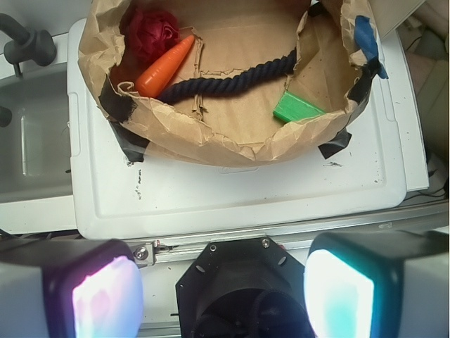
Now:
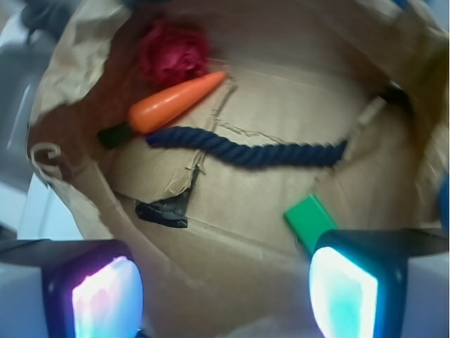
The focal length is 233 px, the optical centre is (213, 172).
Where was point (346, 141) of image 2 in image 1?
[294, 50]
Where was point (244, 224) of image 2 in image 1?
[249, 135]
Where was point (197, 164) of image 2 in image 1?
[199, 105]
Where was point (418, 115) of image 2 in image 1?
[332, 13]
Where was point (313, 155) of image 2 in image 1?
[276, 66]
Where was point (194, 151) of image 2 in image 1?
[194, 97]
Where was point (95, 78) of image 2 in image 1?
[122, 50]
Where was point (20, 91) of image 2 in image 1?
[17, 122]
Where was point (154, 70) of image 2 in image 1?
[145, 46]
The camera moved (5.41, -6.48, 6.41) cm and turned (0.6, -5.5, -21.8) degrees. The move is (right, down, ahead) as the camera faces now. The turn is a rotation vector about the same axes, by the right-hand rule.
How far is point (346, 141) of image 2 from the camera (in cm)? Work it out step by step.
Match in image 1: (294, 50)
Lens distortion: small
Corrected for the turn = (294, 50) rotated by (-0.6, 5.5, 21.8) degrees = (361, 92)
Shift in y = 92 - 141 = -49 px
Pixels from centre = 92 - 172 = -80 px
Depth = (focal length * move down - pixels from centre * move ahead) / shift = (233 * (-6.48) - (-80) * 6.41) / (-49) = (-1509.84 - (-512.8)) / (-49) = -997.04 / (-49) = 20.3 cm
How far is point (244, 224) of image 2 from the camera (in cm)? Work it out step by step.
Match in image 1: (249, 135)
Lens distortion: small
Corrected for the turn = (249, 135) rotated by (-0.6, 5.5, 21.8) degrees = (283, 157)
Shift in y = 157 - 224 = -67 px
Pixels from centre = 157 - 172 = -15 px
Depth = (focal length * move down - pixels from centre * move ahead) / shift = (233 * (-6.48) - (-15) * 6.41) / (-67) = (-1509.84 - (-96.15)) / (-67) = -1413.69 / (-67) = 21.1 cm
